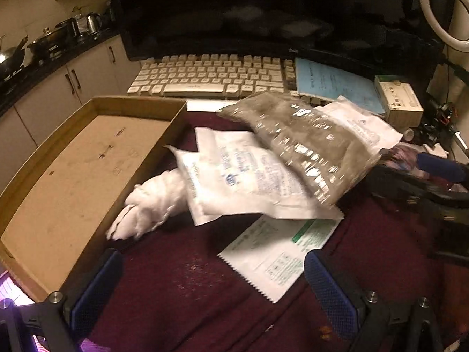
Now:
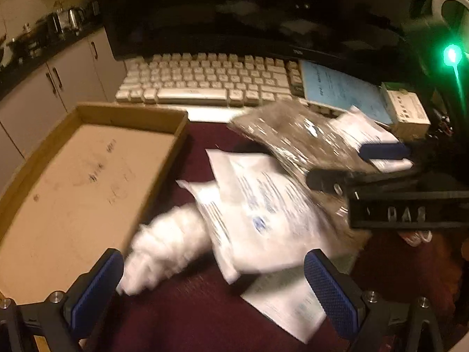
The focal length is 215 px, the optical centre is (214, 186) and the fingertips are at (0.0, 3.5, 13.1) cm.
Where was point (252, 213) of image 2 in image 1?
[226, 172]
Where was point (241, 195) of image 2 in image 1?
[218, 159]
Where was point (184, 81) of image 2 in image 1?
[188, 78]
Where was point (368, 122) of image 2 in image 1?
[354, 109]
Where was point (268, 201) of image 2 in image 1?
[242, 164]
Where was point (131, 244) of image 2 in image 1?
[125, 200]
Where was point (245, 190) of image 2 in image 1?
[223, 156]
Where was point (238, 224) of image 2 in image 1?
[211, 179]
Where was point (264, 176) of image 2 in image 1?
[243, 147]
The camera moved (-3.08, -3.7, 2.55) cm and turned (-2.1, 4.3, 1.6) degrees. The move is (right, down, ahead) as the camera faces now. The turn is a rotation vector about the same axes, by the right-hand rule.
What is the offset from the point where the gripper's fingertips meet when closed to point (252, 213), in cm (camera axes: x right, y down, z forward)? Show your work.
Same point in image 1: (226, 172)
Lens distortion: small
Without the rotation = (226, 172) rotated by (2.1, -4.3, -1.6) degrees = (209, 164)
Parallax in y = 164 - 213 = -49 px
Pixels from centre = 164 - 186 = -22 px
Depth = (focal length * move down - pixels from centre * move ahead) / parallax = (215 * (-3.7) - (-22) * 2.55) / (-49) = (-795.5 - (-56.1)) / (-49) = -739.4 / (-49) = 15.1 cm
Right of the camera ≈ 2.8 cm
Down from the camera ≈ 2.0 cm
Offset = (right, down, depth) - fingertips = (2.8, 2.0, 15.1) - (0.0, 3.5, 13.1) = (2.8, -1.5, 2.0) cm
Would the fingertips close on that exact spot? no
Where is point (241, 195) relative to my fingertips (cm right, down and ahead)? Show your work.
Same point in image 1: (218, 159)
Lens distortion: small
Without the rotation = (218, 159) rotated by (2.1, -4.3, -1.6) degrees = (201, 151)
Parallax in y = 151 - 195 = -44 px
Pixels from centre = 151 - 186 = -35 px
Depth = (focal length * move down - pixels from centre * move ahead) / parallax = (215 * (-3.7) - (-35) * 2.55) / (-44) = (-795.5 - (-89.25)) / (-44) = -706.25 / (-44) = 16.1 cm
Right of the camera = (x - centre x) * depth / focal length = (241 - 214) * 16.1 / 215 = 2.0 cm
Down from the camera = (y - centre y) * depth / focal length = (195 - 186) * 16.1 / 215 = 0.7 cm
Offset = (right, down, depth) - fingertips = (2.0, 0.7, 16.1) - (0.0, 3.5, 13.1) = (2.0, -2.8, 3.0) cm
Would the fingertips close on that exact spot? no
